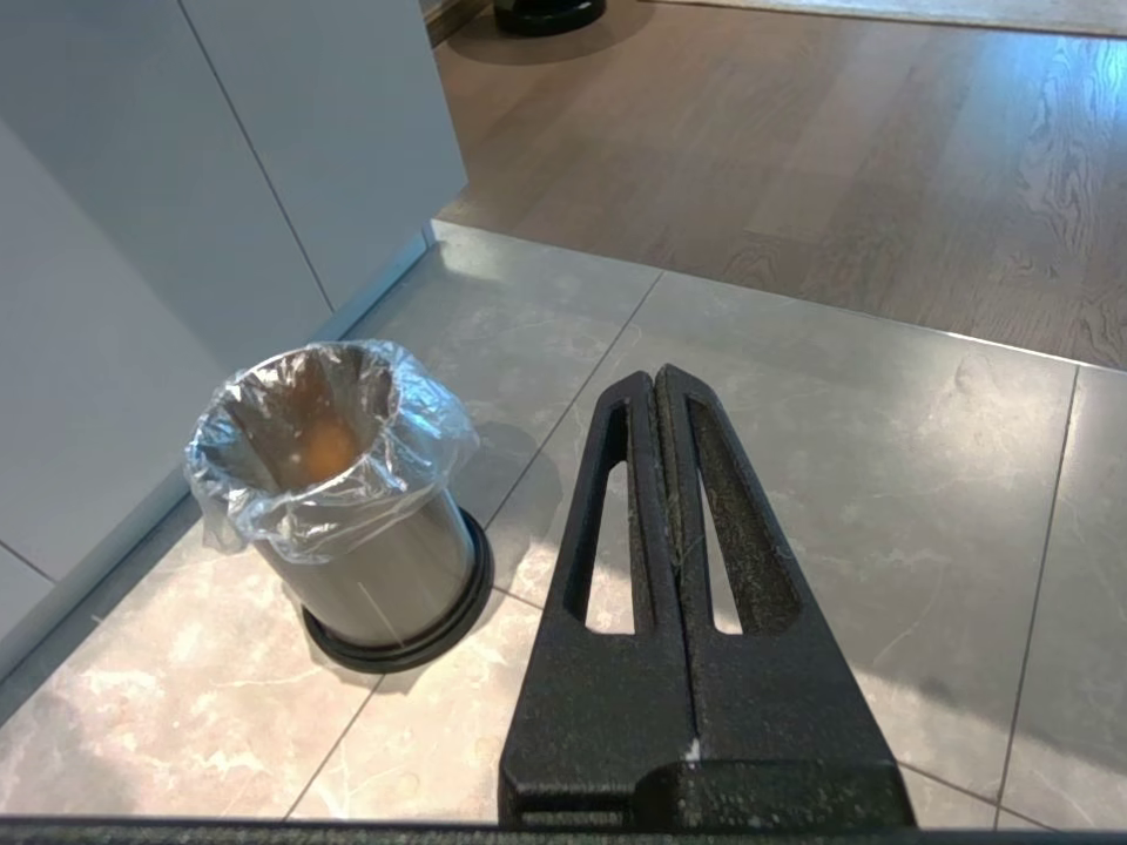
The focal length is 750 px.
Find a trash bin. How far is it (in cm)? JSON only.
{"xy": [333, 441], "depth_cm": 77.5}
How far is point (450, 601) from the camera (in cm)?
82.3
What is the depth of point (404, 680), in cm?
81.5
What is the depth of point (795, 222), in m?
1.229
